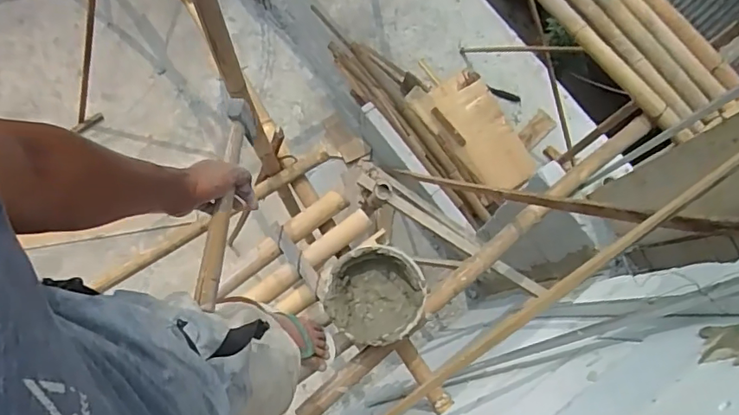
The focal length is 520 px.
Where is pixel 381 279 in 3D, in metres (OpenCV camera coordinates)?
(0.030, 0.186, 1.346)

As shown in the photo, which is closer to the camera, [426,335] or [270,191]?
[270,191]

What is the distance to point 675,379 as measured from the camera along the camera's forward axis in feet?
2.392

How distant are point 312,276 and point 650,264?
91.1 centimetres

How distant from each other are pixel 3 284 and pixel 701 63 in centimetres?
185.1

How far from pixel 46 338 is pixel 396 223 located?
259.8cm

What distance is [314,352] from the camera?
1344mm

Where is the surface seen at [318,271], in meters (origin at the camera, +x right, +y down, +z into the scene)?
(-0.142, 0.175, 1.436)

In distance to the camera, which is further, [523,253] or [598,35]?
[523,253]

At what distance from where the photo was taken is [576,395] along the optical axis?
0.912 metres

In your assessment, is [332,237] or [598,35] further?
[598,35]

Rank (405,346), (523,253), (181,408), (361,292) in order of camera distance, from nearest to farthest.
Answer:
(181,408) → (361,292) → (405,346) → (523,253)

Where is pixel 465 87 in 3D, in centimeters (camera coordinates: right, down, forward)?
(52.2, -65.4, 285.0)

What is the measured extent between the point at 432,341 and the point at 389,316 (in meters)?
1.565

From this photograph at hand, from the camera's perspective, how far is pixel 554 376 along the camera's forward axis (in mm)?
1062

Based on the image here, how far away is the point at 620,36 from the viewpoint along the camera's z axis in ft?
5.209

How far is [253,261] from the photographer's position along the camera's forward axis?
55.64 inches

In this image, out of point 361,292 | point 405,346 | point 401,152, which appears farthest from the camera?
point 401,152

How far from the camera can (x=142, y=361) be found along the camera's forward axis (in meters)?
0.388

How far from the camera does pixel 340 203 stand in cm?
145.9

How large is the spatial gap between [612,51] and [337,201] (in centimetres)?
94.4

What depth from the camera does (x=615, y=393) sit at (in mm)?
813

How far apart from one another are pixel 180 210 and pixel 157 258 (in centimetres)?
83.0
